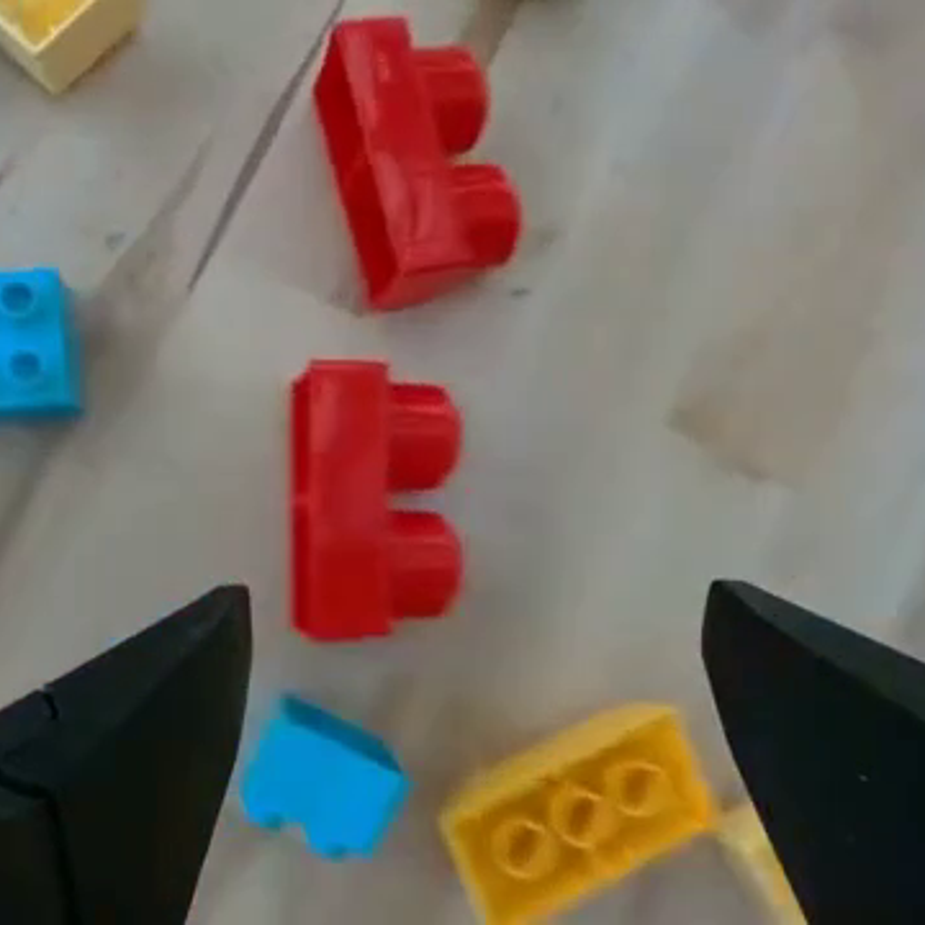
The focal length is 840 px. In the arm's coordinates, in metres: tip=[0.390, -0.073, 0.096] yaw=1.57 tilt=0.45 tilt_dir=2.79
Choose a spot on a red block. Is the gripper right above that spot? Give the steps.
Red block: pixel (371, 502)
Spot straight below the gripper: (397, 582)
Error right in the image: about -0.006 m
Error up in the image: about 0.018 m
Image right, in the arm's axes = (cos(yaw), sin(yaw)) = (cos(1.57), sin(1.57)) = (0.001, 1.000)
Image up, in the arm's axes = (-sin(yaw), cos(yaw)) = (-1.000, 0.001)
Move = error right * image right + error up * image up = -0.006 * (0.001, 1.000) + 0.018 * (-1.000, 0.001) = (-0.018, -0.006) m
Goal = tip + move = (0.390, -0.073) + (-0.018, -0.006) = (0.372, -0.079) m
Length of the move = sqrt((-0.018)^2 + (-0.006)^2) = 0.019 m
Lined up (within 0.02 m)? 0.019 < 0.02, so yes
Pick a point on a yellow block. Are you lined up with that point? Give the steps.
Yellow block: pixel (579, 808)
Spot straight below the gripper: (397, 582)
Error right in the image: about 0.048 m
Error up in the image: about -0.057 m
Image right, in the arm's axes = (cos(yaw), sin(yaw)) = (cos(1.57), sin(1.57)) = (0.001, 1.000)
Image up, in the arm's axes = (-sin(yaw), cos(yaw)) = (-1.000, 0.001)
Move = error right * image right + error up * image up = 0.048 * (0.001, 1.000) + (-0.057) * (-1.000, 0.001) = (0.057, 0.048) m
Goal = tip + move = (0.390, -0.073) + (0.057, 0.048) = (0.447, -0.025) m
Length of the move = sqrt(0.057^2 + 0.048^2) = 0.075 m
Lined up (within 0.02 m)? 0.075 >= 0.02, so no
